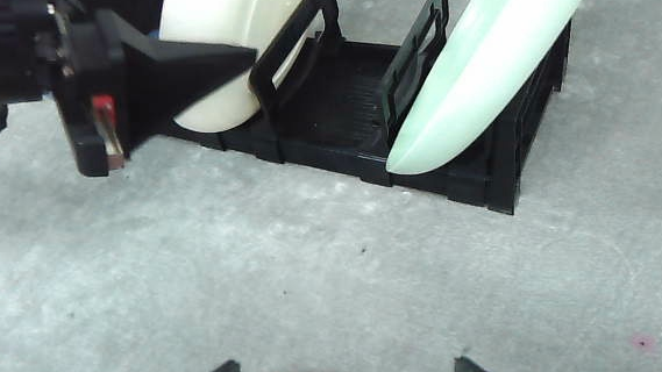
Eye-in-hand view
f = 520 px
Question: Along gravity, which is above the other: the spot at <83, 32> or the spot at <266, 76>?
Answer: The spot at <83, 32>.

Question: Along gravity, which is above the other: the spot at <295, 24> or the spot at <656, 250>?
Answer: The spot at <295, 24>.

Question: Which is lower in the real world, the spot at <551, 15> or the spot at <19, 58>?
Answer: The spot at <551, 15>.

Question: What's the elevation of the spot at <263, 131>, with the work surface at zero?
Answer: 25 millimeters.

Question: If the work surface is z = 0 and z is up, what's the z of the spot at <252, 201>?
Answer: 0 millimeters.

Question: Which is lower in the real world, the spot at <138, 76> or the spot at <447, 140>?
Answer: The spot at <447, 140>.

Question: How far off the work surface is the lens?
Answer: 277 millimeters.

